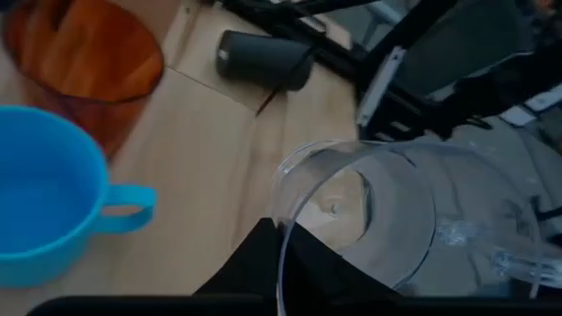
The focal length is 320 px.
### How much should the claw move across and up or down to aim at the amber tumbler located at <84, 50>? (in cm)
left by 13.4 cm, up by 6.6 cm

### Is the blue mug located at <23, 191> at a distance of less than 51 cm from the tips of the gripper fingers? (yes/no)
yes

### 9 cm forward along the gripper axis — would that still leave it short of the amber tumbler located at <84, 50>? (yes/no)
yes

